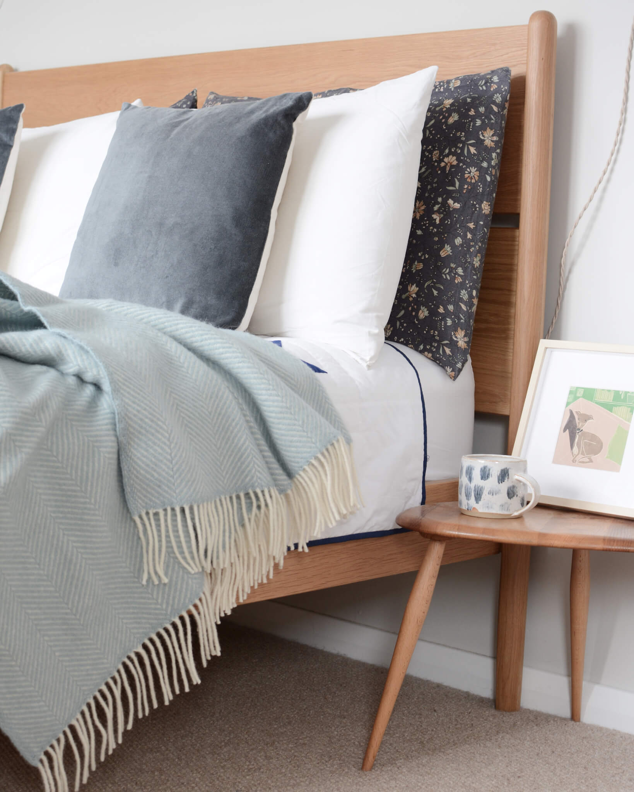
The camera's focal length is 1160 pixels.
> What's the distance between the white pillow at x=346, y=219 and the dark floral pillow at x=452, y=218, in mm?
roughly 208 mm
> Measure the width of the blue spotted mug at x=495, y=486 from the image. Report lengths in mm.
roughly 124 mm
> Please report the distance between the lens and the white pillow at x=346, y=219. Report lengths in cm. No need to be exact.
roughly 188 cm
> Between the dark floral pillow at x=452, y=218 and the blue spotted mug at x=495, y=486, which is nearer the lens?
the blue spotted mug
